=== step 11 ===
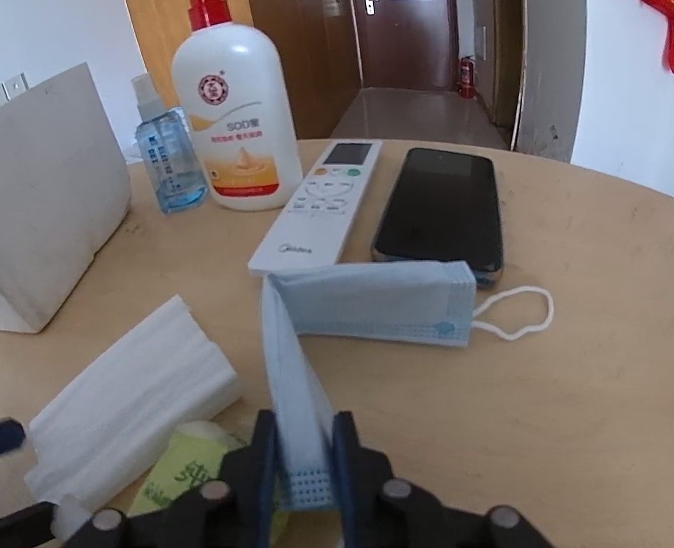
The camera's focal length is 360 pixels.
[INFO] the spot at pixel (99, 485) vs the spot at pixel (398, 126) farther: The spot at pixel (398, 126)
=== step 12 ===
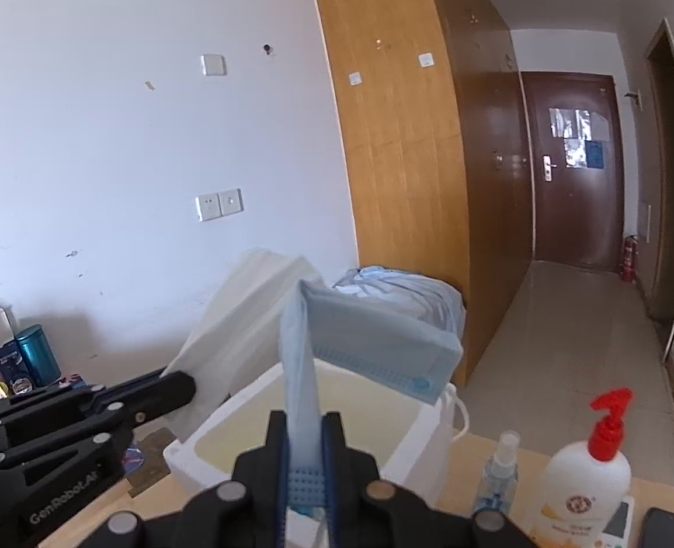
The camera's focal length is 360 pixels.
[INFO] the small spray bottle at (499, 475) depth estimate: 249 millimetres
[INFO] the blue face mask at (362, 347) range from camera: 158 millimetres
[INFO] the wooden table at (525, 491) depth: 309 millimetres
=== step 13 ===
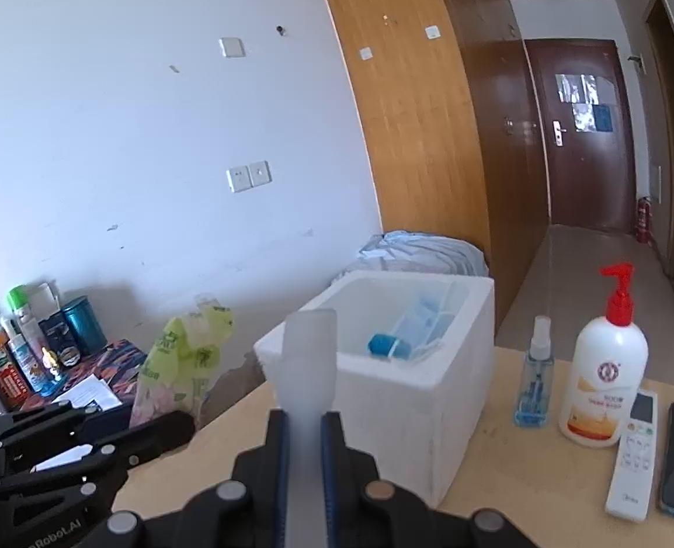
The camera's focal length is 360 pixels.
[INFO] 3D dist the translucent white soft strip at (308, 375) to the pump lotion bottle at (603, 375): 297 millimetres
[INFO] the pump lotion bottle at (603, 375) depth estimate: 256 millimetres
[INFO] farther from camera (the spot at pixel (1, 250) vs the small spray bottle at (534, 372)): The spot at pixel (1, 250)
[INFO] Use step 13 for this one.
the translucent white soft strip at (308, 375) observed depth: 125 millimetres
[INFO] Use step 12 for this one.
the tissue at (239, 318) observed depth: 182 millimetres
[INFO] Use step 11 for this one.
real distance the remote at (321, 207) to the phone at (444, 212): 79 millimetres
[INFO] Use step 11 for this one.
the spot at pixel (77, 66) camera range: 206 millimetres
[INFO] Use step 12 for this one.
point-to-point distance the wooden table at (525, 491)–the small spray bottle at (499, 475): 118 millimetres
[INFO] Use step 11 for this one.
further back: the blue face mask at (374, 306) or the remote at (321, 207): The remote
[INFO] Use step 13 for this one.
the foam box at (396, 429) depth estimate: 242 millimetres
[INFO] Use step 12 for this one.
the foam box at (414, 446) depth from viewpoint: 214 millimetres
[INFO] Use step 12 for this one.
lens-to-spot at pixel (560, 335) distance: 2000 millimetres
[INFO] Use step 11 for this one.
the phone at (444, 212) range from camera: 225 millimetres
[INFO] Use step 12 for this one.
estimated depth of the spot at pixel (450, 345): 166 millimetres
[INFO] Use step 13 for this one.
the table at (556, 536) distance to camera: 206 millimetres
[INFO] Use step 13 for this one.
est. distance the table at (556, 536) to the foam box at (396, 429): 193 millimetres
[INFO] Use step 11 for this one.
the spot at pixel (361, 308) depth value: 157 millimetres
